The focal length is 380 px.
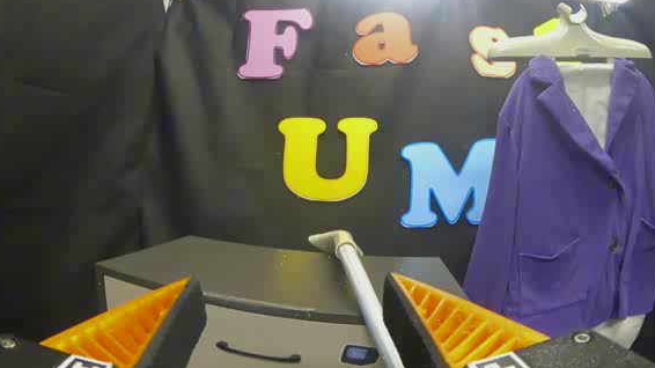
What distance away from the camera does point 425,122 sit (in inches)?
47.14

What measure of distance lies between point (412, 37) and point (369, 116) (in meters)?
0.38

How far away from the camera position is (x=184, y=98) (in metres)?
1.14

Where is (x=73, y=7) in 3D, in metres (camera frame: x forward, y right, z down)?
(0.748, -0.688, -0.519)

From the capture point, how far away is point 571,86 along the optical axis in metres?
0.58

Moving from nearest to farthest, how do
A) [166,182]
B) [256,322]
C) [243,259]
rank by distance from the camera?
[256,322] < [243,259] < [166,182]

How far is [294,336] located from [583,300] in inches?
18.89

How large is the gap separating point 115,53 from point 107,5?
0.18 meters

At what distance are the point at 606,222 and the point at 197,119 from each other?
1148 mm

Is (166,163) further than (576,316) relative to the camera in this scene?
Yes

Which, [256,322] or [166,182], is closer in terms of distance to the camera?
[256,322]

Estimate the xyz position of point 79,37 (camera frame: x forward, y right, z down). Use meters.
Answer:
(0.798, -0.678, -0.431)

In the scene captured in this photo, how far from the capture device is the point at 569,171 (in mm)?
566

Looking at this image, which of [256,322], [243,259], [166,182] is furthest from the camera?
[166,182]

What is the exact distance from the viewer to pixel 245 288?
0.51m

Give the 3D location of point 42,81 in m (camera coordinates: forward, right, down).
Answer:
(0.714, -0.707, -0.260)

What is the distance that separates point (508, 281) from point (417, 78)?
0.89m

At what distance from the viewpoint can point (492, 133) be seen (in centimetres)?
115.4

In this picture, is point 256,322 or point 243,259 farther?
point 243,259

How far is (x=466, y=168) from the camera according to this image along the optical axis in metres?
1.16

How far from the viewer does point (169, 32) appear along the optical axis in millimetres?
1159

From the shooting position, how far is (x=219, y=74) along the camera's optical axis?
3.869 ft

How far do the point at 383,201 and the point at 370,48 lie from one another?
617 mm
